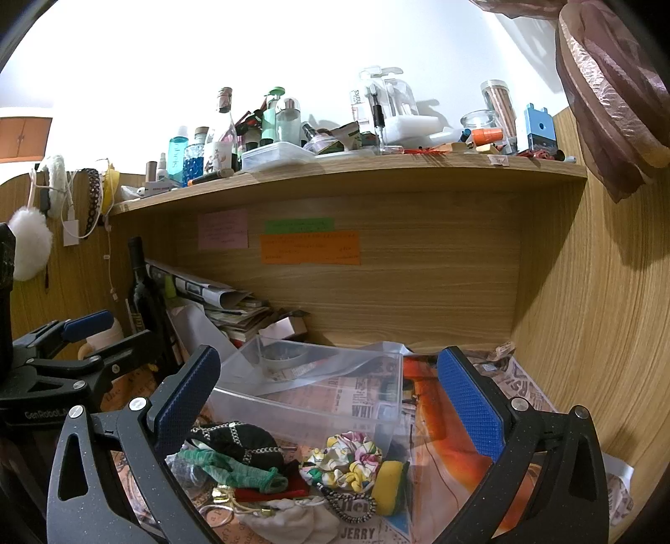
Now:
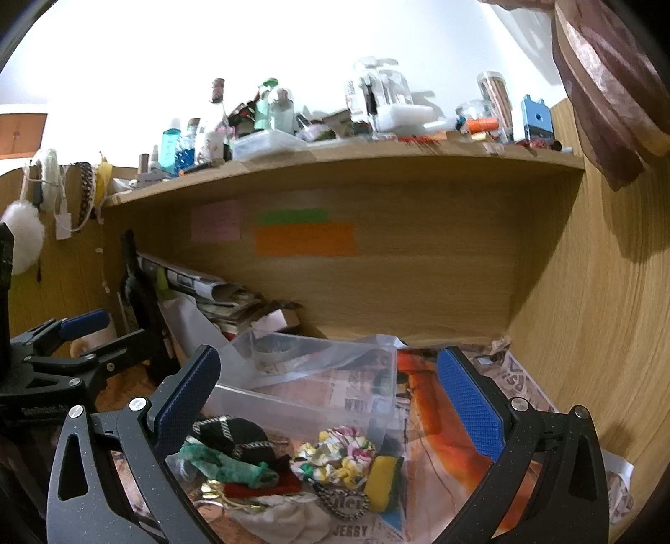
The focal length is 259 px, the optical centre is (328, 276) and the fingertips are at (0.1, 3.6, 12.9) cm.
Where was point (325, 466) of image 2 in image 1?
[334, 471]
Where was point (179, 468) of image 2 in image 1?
[189, 473]
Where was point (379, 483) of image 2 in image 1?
[385, 487]
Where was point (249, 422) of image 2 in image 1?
[257, 427]
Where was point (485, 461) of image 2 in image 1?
[486, 462]
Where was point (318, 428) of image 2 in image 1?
[325, 433]
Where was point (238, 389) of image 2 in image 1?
[246, 395]
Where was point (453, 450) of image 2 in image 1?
[457, 455]
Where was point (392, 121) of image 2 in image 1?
[399, 133]
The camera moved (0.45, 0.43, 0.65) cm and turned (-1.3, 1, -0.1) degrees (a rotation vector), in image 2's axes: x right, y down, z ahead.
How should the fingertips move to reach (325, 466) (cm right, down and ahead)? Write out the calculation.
In image 1: (334, 471)
Lens distortion: too large to triangulate
Estimated depth ≈ 21.2 cm
Right of the camera ≈ -0.3 cm
Down from the camera ≈ 19.4 cm
Offset = (right, down, depth) - fingertips = (-0.3, 19.4, 21.2) - (0.1, 3.6, 12.9) = (-0.4, 15.8, 8.3) cm
Between the fingers? no
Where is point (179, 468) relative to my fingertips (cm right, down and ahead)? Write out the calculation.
In image 1: (189, 473)
Lens distortion: too large to triangulate
Estimated depth ≈ 17.9 cm
Right of the camera ≈ -15.5 cm
Down from the camera ≈ 20.0 cm
Offset = (right, down, depth) - fingertips = (-15.5, 20.0, 17.9) - (0.1, 3.6, 12.9) = (-15.6, 16.4, 5.0) cm
Between the fingers? no
